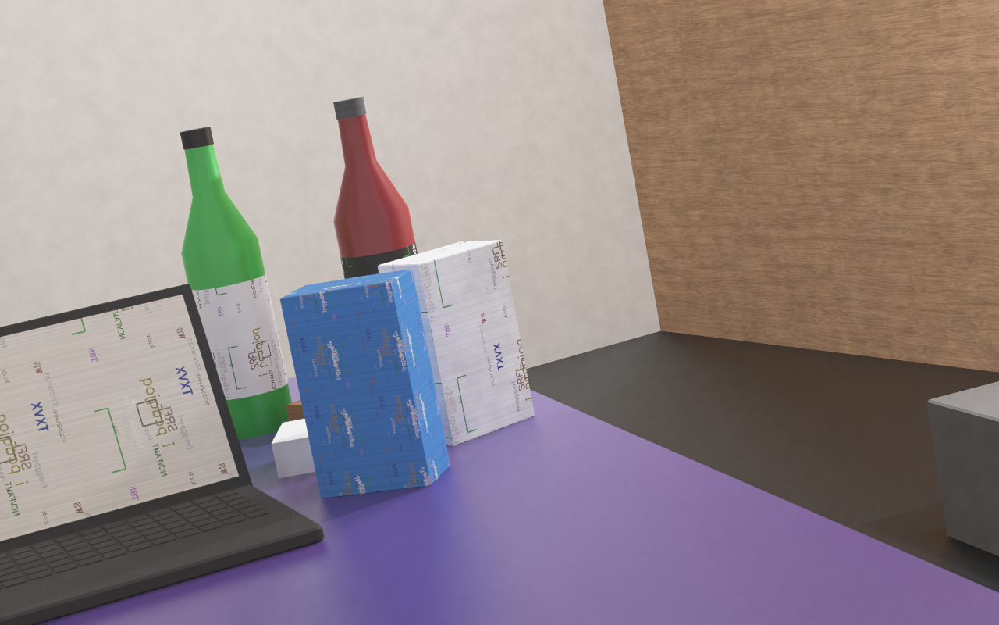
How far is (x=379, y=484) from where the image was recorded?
1.52 m

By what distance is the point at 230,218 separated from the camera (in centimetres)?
182.3

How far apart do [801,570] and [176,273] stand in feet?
14.30

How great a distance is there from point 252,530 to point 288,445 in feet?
0.70

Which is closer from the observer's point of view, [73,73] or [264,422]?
[264,422]

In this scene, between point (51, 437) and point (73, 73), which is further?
point (73, 73)

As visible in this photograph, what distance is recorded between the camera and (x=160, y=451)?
5.136 ft

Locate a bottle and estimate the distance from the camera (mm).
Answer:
(232, 296), 1817 mm

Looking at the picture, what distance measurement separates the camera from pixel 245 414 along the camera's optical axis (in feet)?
6.02

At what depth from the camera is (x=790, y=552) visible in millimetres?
1165

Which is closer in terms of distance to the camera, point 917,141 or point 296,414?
point 296,414

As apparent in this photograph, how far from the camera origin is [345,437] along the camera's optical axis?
1516 millimetres

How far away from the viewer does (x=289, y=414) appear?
5.963 feet

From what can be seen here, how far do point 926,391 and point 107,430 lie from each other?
3.34 metres

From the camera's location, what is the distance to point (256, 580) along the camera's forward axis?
4.357 ft

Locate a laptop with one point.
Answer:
[122, 461]

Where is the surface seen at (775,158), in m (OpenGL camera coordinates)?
(0.771, 0.431, -5.281)

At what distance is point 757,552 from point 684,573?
50 millimetres

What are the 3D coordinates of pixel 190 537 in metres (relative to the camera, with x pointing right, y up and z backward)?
(-0.236, -0.171, -1.439)
